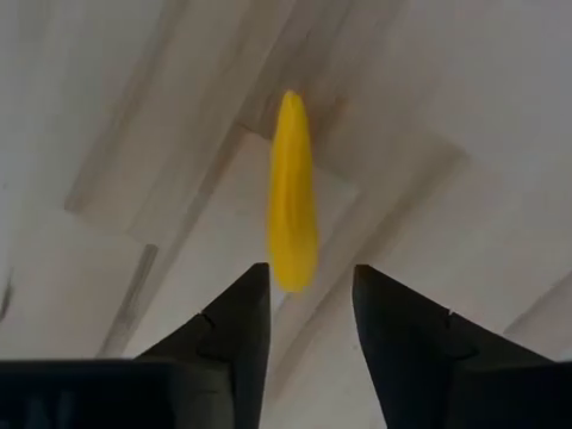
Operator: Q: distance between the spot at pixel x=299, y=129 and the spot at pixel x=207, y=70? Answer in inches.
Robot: 1.2 in
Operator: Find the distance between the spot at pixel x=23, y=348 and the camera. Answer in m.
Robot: 0.153 m
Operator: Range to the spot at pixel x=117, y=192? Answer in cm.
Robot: 12.3 cm
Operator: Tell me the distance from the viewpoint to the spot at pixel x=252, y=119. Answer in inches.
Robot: 4.5 in
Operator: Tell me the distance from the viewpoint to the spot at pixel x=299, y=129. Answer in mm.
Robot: 108 mm
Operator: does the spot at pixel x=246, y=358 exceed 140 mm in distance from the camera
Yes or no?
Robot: no
